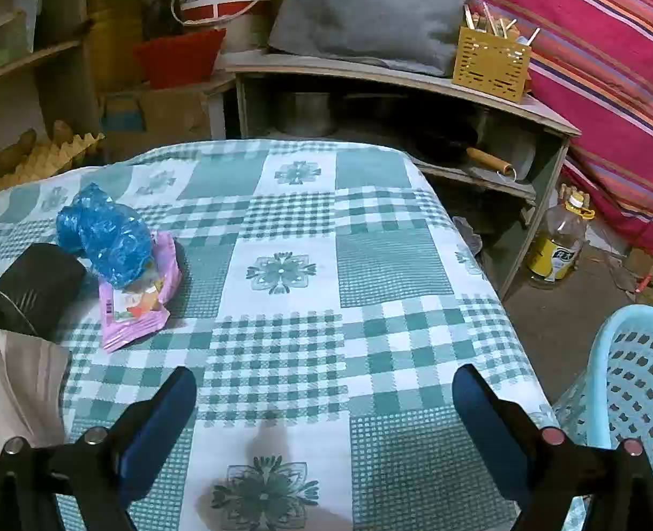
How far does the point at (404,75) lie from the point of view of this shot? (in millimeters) 577
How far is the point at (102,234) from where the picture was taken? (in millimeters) 201
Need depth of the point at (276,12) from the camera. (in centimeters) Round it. 74
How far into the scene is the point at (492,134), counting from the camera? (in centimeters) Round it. 71
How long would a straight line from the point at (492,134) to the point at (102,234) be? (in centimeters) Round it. 83
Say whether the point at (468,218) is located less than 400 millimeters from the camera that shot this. no
